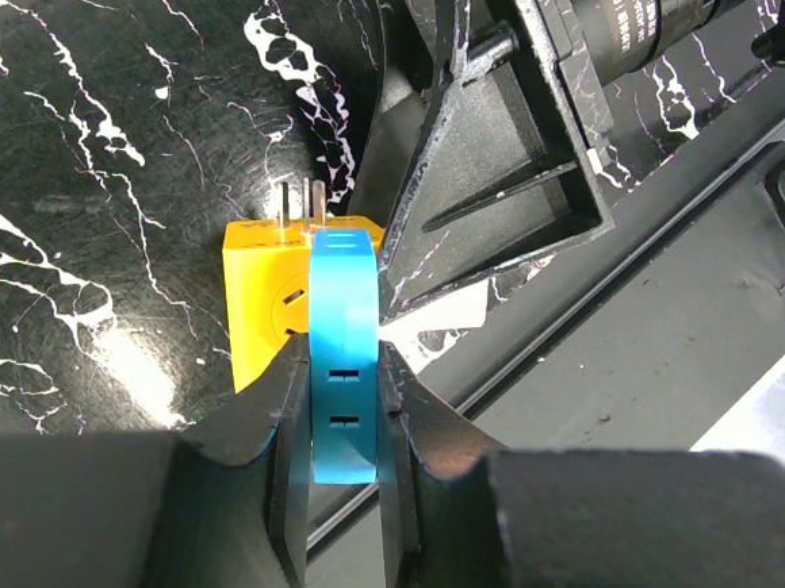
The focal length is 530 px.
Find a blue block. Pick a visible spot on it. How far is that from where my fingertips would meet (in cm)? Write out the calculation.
Where the fingertips would meet: pixel (347, 351), depth ≈ 14.9 cm
Blue block: pixel (344, 275), depth ≈ 12.3 cm
Ahead = object depth − fingertip depth = 12.3 − 14.9 = -2.6 cm
Right of the fingertips ≈ 0.0 cm
Down from the fingertips ≈ -2.1 cm
Total distance = √(ahead² + right² + down²) = √((-2.6)² + 0.0² + (-2.1)²) = 3.3 cm
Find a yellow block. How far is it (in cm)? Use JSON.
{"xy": [265, 257], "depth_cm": 17.2}
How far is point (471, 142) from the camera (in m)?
0.158
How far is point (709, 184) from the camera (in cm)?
34.1
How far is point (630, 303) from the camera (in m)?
0.324
